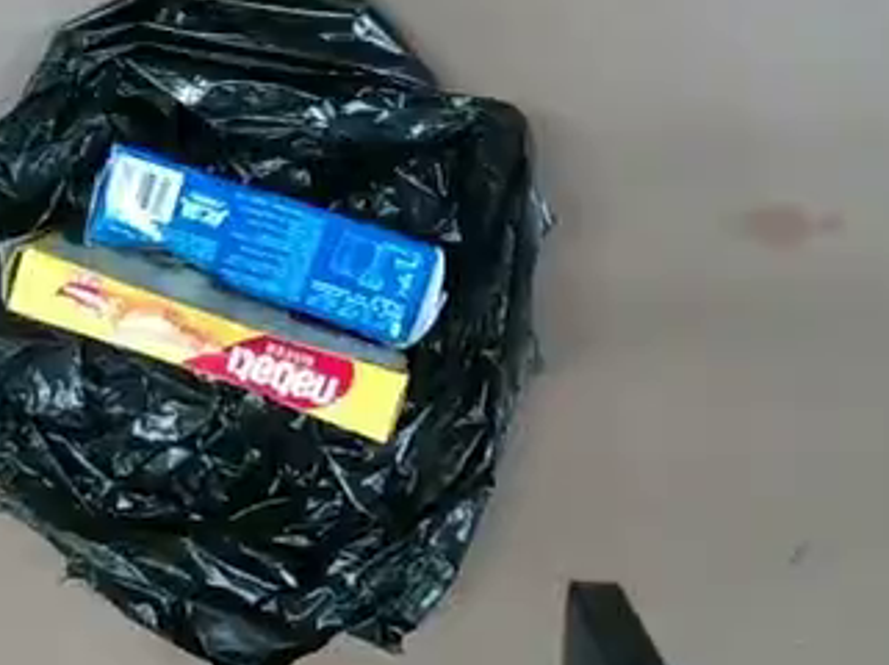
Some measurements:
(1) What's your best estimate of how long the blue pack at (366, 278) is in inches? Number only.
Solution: 7.2
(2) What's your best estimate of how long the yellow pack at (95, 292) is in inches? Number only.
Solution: 8.2
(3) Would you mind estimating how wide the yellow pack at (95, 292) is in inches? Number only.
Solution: 1.7
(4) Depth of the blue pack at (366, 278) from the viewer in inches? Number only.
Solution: 21.8
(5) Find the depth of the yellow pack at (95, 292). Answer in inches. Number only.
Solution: 20.4
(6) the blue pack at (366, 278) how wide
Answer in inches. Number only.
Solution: 2.1
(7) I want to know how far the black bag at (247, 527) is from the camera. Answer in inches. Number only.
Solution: 24.6
